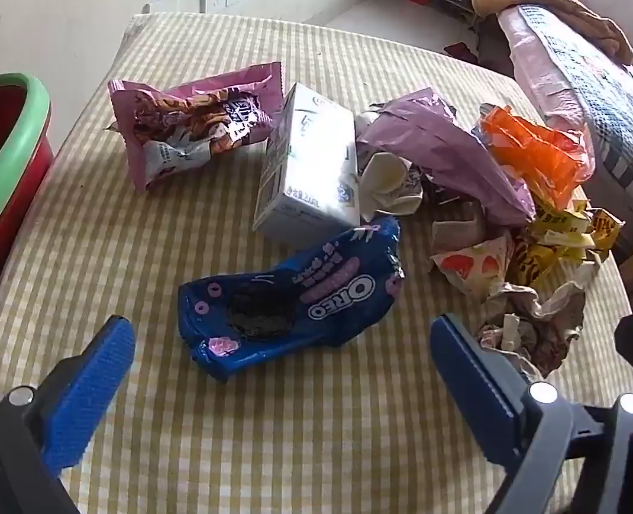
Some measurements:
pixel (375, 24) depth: 59.6in.
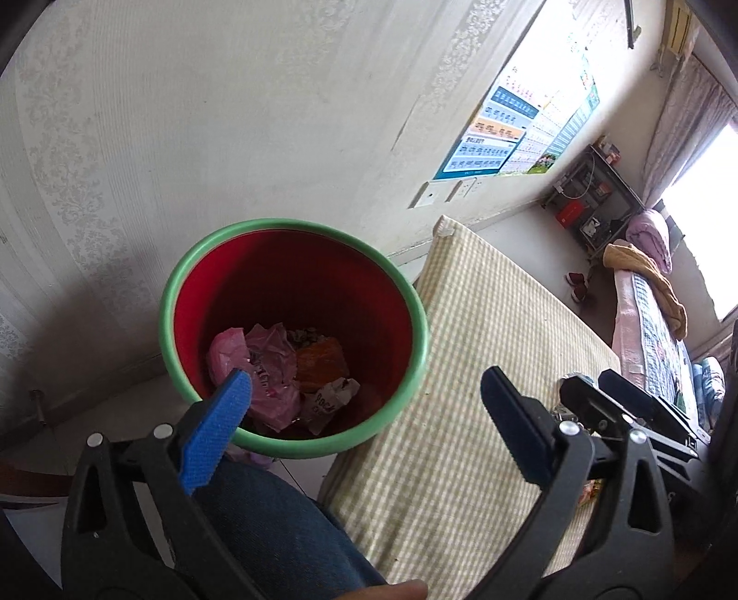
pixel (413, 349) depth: 9.7in.
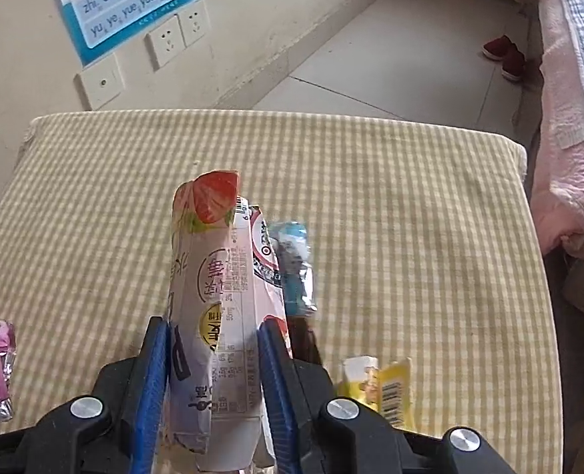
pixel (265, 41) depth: 42.0in.
